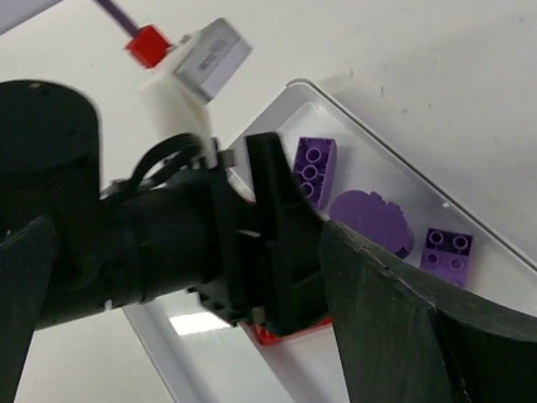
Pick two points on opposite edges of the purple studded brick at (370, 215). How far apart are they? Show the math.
Physical size ≈ 6.3 cm
Endpoints: (337, 197), (413, 239)
Size in the image = √((413 - 337)² + (239 - 197)²) = 87 px
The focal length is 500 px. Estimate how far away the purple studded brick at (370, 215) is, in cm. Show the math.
Depth = focal length · physical size / size in the image = 500 · 6.3 / 87 = 36.2 cm
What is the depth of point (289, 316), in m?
0.234
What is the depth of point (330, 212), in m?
0.392
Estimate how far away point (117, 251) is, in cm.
22.5
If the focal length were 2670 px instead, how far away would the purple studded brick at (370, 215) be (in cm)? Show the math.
Depth = focal length · physical size / size in the image = 2670 · 6.3 / 87 = 193.3 cm
